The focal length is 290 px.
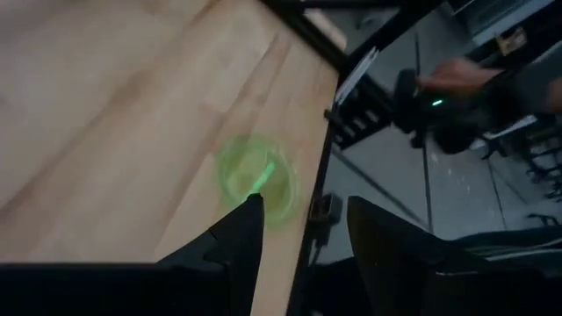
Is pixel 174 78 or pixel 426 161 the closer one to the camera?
pixel 174 78

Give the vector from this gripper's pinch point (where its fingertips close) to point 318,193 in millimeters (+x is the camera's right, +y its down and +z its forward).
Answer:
(56, 42, 423)

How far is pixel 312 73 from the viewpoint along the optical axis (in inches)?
26.72

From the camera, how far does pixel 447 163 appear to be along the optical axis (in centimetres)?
367.2

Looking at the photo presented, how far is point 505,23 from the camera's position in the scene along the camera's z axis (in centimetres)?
474.0

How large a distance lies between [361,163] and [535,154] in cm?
443.9

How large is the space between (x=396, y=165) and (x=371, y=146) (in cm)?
37.7

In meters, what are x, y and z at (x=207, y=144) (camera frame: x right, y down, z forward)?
(-0.113, -0.025, 0.427)

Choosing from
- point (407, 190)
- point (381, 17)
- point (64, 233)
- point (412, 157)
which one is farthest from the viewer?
point (412, 157)

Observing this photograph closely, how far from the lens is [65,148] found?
312 millimetres

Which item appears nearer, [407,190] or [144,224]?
[144,224]

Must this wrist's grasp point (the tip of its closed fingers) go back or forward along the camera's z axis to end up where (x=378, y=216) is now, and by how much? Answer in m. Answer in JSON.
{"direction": "back", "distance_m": 0.026}

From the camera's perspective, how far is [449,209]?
318.8 cm

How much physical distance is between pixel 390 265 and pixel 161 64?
44.4 centimetres

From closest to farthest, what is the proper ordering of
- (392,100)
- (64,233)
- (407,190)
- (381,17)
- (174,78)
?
1. (64,233)
2. (174,78)
3. (381,17)
4. (392,100)
5. (407,190)

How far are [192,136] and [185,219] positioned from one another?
12.2 cm

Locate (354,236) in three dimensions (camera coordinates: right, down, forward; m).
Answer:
(0.024, 0.025, 0.096)

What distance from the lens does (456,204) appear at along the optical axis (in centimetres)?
335.0

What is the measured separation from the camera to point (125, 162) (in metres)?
0.346

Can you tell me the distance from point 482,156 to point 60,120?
560.4cm

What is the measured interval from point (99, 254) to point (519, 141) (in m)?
6.495

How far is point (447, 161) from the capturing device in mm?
3687

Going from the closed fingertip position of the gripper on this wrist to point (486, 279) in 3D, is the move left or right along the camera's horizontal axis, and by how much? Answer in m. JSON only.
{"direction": "right", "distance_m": 0.021}

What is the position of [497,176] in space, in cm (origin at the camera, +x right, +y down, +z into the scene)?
(341.9, 25.6, 448.6)

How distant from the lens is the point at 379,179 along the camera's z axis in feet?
8.240

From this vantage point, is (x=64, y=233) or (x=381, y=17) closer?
(x=64, y=233)

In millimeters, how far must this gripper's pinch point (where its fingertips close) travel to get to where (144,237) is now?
290
